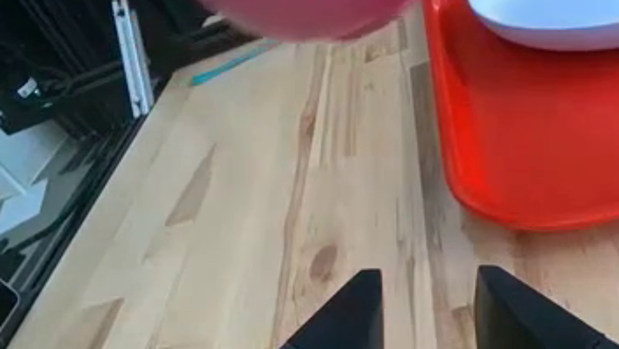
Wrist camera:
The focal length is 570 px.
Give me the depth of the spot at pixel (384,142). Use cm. Its depth is about 43.2 cm.
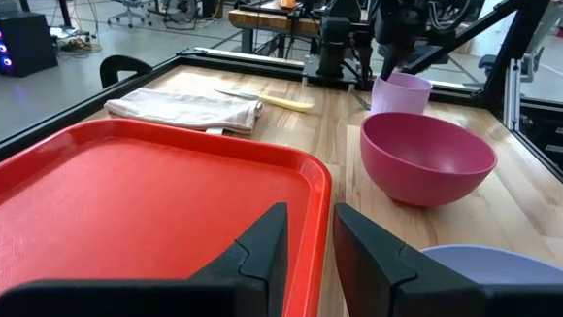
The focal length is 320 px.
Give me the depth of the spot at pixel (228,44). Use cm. Its depth is about 431.3 cm.
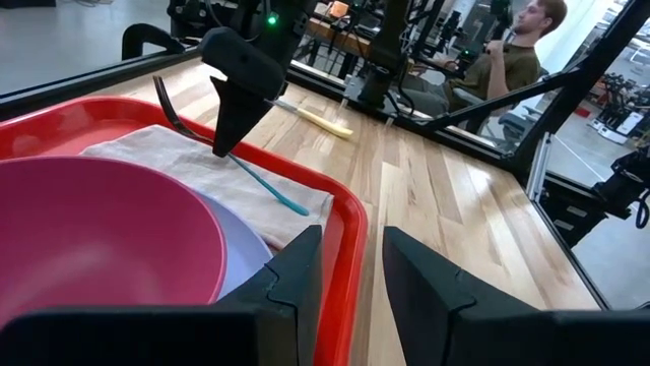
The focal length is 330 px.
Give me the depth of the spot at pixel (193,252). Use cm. Its depth is about 20.6 cm.
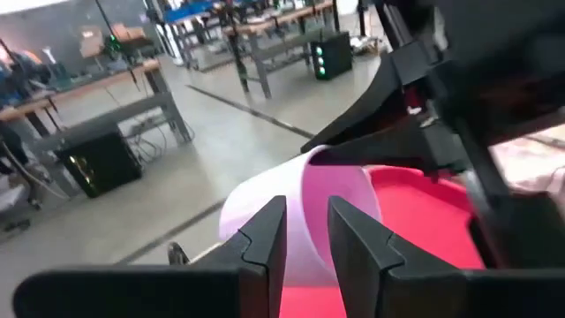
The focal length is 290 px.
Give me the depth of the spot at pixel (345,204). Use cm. Its depth is about 9.6 cm.
